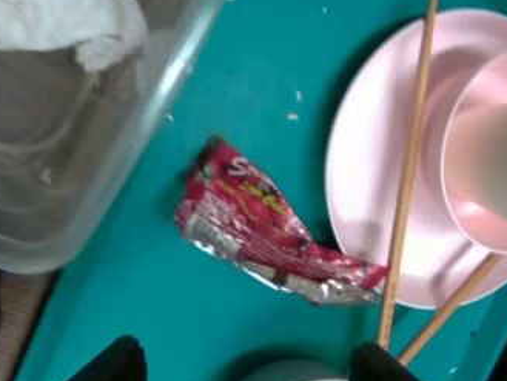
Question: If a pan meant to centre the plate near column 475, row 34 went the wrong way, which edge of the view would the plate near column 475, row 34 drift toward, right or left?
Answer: right

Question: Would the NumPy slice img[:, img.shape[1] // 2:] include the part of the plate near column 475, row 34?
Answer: yes

